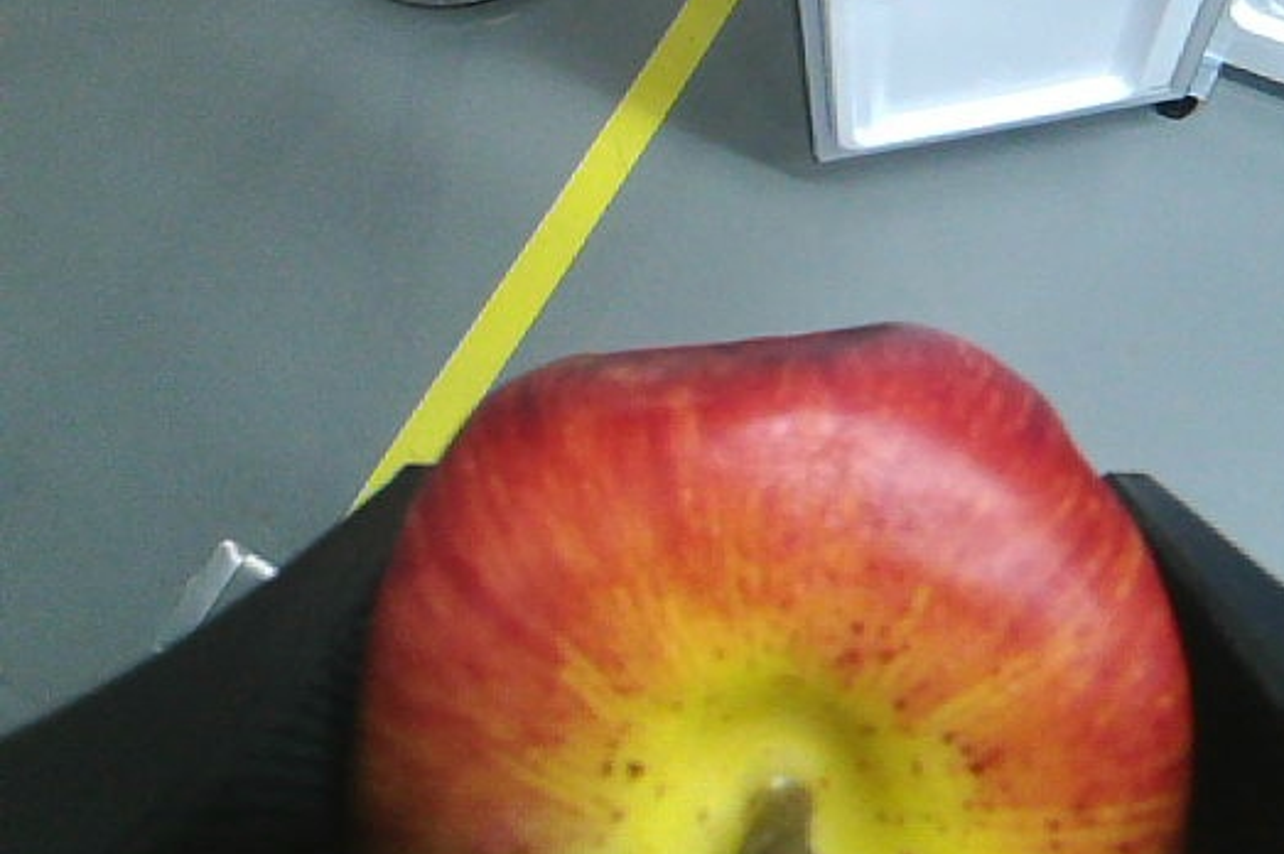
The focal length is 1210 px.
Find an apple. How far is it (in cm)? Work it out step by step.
Position in the image: (772, 609)
Edges: (376, 603), (1167, 603)
Size in the image = 1167 - 376 = 791 px
True size ≈ 6.0 cm
Depth = focal length * true size / size in the image = 1210 * 6.0 / 791 = 9.2 cm
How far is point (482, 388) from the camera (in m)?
1.20
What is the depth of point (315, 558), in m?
0.10
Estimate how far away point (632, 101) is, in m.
1.33
